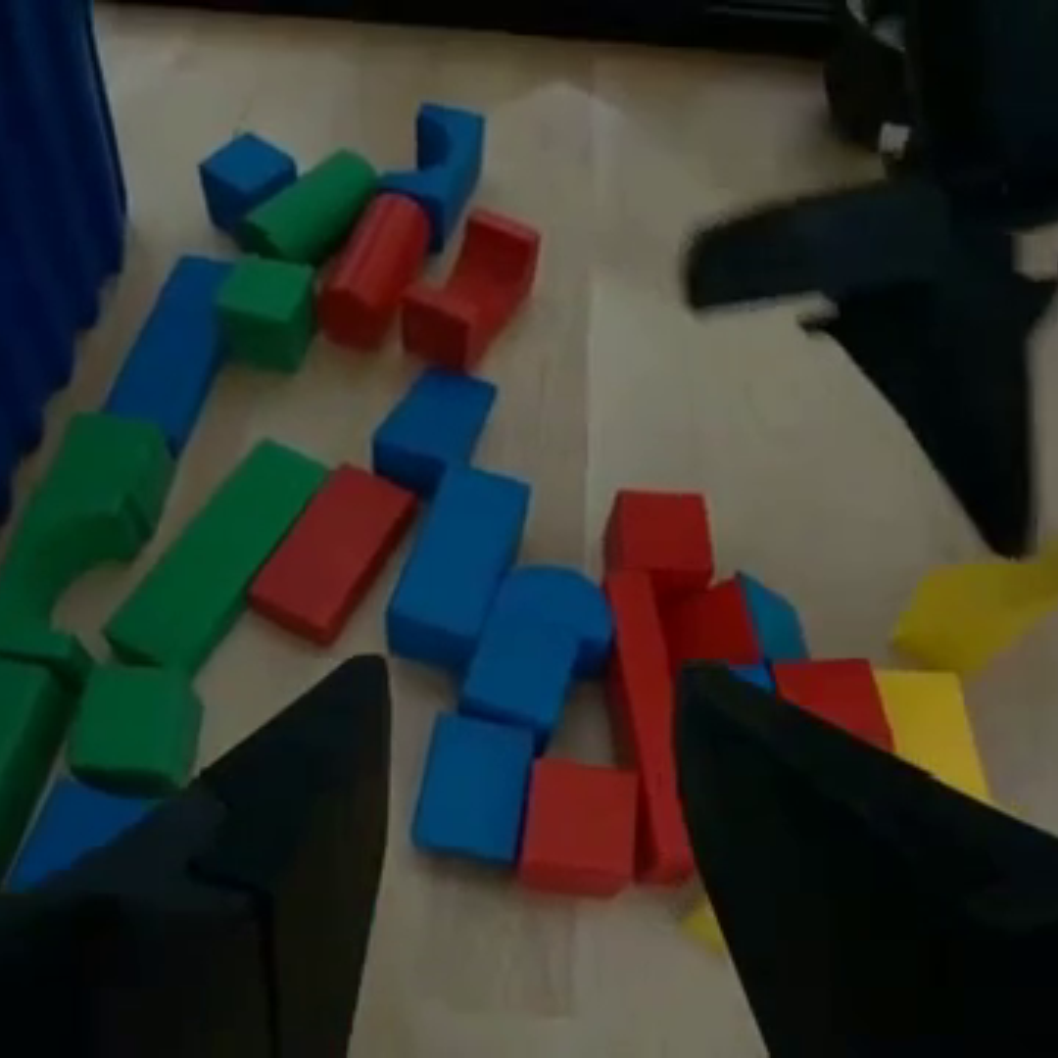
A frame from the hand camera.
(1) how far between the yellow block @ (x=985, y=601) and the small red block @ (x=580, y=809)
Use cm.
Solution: Close to 14.8 cm.
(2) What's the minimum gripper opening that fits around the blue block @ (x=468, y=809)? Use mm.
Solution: 29 mm
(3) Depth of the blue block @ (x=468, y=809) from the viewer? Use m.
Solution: Approximately 0.267 m.
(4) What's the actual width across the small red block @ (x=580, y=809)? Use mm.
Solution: Maybe 29 mm.
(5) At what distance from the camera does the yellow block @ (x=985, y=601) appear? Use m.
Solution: About 0.297 m from the camera.
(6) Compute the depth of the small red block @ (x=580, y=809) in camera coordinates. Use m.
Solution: Somewhere near 0.261 m.
